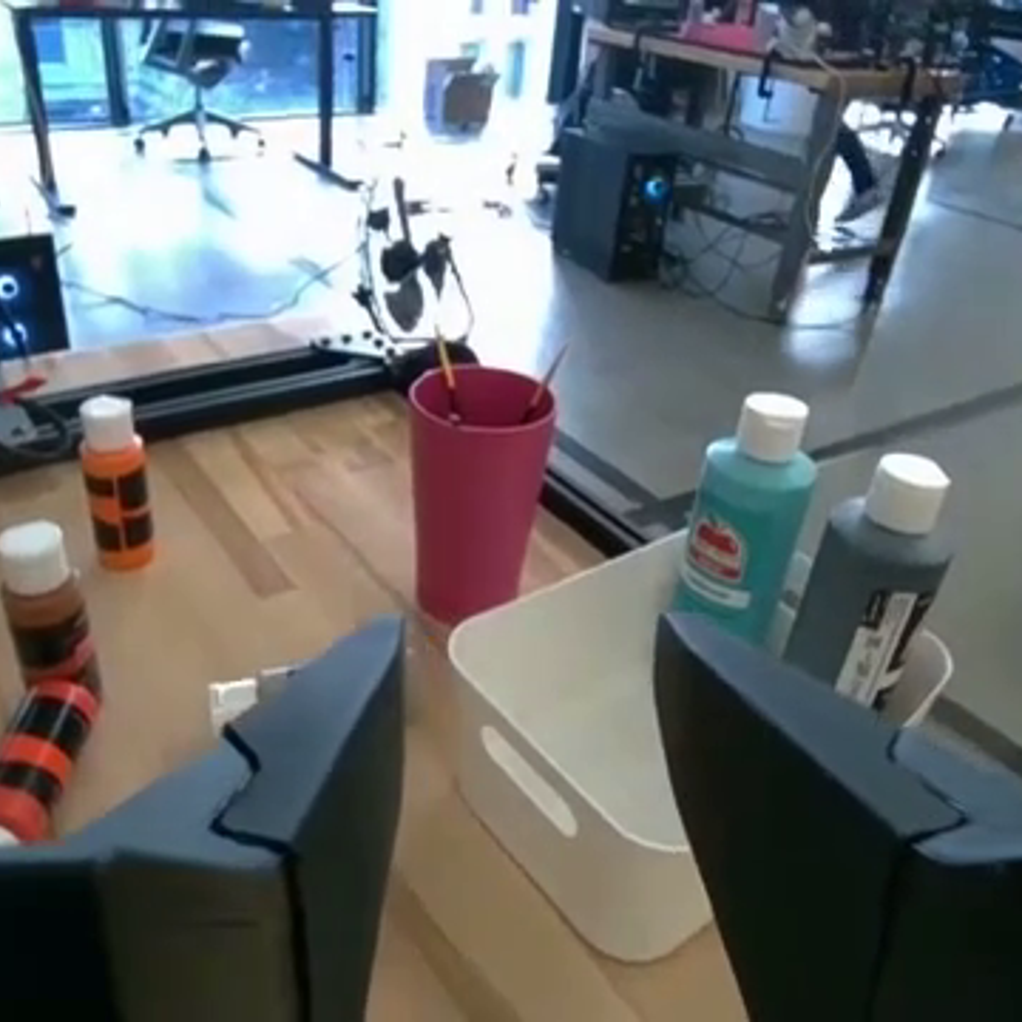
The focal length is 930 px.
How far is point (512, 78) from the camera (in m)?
5.059
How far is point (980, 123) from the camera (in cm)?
584.7
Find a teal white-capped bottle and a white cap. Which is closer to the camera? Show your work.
Teal white-capped bottle: at (756, 492), depth ≈ 40.4 cm
White cap: at (907, 495), depth ≈ 35.7 cm
Compare the depths: 35.7 < 40.4
Closer to the camera: white cap
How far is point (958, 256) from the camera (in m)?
4.055
